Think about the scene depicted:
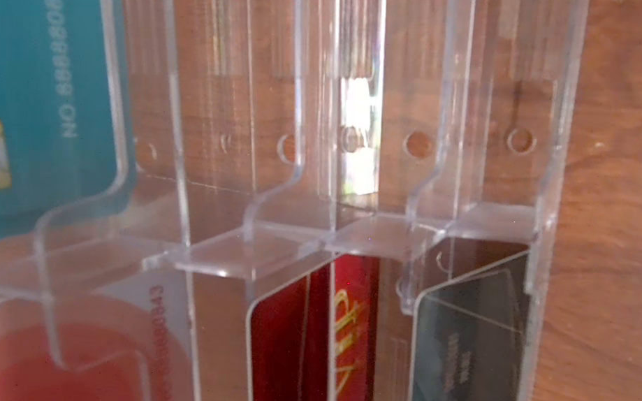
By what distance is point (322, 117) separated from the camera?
0.501 feet

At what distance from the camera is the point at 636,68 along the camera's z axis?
121 millimetres

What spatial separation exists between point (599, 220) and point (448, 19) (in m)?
0.067

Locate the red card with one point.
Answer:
[288,373]

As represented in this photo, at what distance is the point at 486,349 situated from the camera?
0.118 metres

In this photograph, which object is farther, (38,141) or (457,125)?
(457,125)

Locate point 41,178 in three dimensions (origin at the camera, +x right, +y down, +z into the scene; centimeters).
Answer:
(-5.0, -0.3, 8.5)

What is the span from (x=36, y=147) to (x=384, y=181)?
0.096 meters

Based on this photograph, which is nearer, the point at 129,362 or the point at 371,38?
the point at 129,362

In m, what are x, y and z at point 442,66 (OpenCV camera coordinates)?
(0.035, -0.035, 0.136)

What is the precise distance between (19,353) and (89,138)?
40mm

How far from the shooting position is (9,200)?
0.268 feet

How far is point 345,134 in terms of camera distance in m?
0.151

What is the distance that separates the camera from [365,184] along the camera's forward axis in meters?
0.151

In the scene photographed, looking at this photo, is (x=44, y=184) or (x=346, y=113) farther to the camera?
(x=346, y=113)

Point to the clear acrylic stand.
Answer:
[469,10]

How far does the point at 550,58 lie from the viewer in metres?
0.126

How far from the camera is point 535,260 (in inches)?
5.23

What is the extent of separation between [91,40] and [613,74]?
12.3 cm
